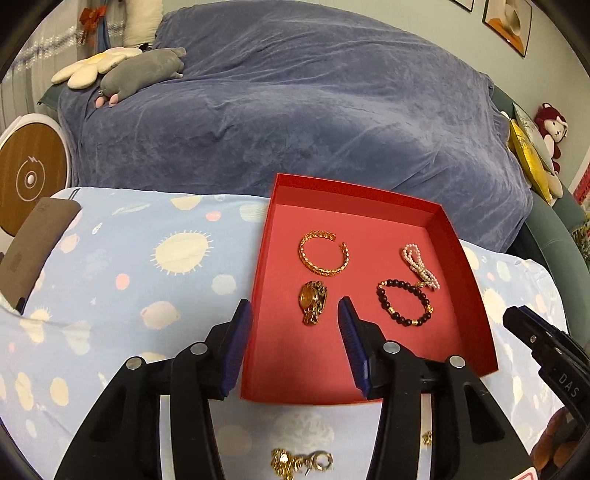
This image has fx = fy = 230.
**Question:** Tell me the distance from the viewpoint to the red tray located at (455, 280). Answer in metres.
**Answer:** The z-distance from the camera to the red tray located at (455, 280) is 0.236 metres.

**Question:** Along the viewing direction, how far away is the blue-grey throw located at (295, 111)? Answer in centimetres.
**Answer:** The blue-grey throw located at (295, 111) has a depth from the camera of 59.0 centimetres.

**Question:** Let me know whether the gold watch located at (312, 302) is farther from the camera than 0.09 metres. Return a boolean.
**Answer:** True

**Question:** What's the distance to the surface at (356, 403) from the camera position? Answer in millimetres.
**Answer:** The range from the camera to the surface at (356, 403) is 160 millimetres.

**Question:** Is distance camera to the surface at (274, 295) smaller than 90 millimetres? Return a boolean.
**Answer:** False

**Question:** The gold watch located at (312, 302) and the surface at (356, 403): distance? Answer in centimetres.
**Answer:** A straight line from the gold watch located at (312, 302) to the surface at (356, 403) would be 10.2 centimetres long.

